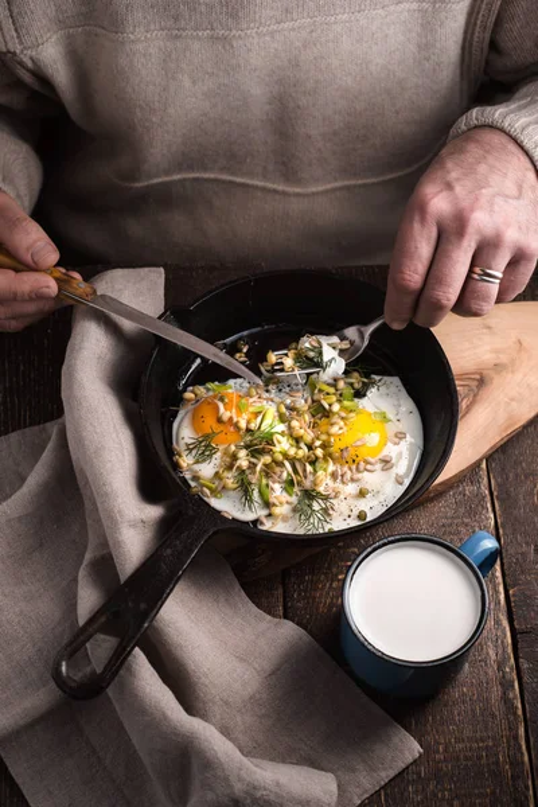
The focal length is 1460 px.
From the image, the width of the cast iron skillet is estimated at 0.177m.
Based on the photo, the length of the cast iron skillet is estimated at 0.319m.
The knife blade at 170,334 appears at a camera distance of 0.887m.
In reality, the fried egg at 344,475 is 0.150m wide.
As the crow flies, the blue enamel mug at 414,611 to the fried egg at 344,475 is 0.117m.
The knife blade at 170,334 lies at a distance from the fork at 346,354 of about 0.120m.
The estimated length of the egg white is 0.145m.
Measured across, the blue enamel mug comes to 0.080m.
